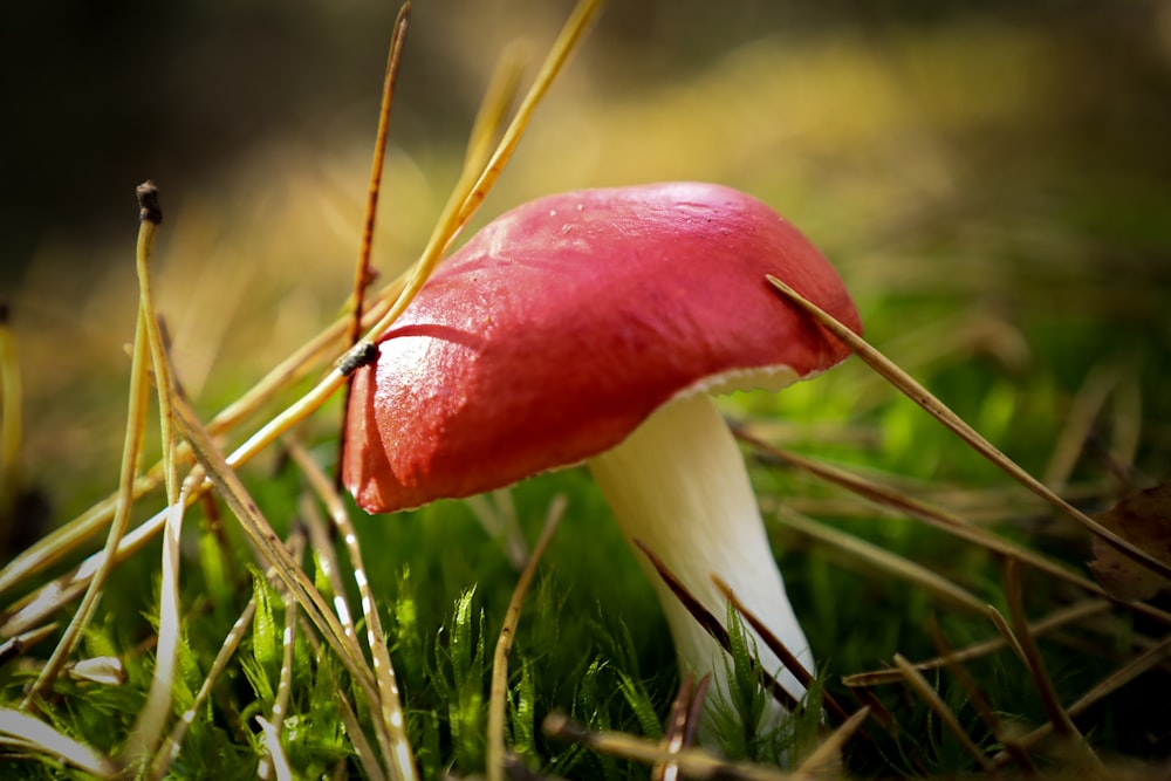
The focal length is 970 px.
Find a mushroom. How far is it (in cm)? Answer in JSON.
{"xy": [609, 379], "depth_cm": 8.5}
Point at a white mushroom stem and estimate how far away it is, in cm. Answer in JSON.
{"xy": [700, 529], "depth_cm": 10.9}
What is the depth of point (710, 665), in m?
0.11
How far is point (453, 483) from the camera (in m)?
0.09
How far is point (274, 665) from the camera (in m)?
0.10
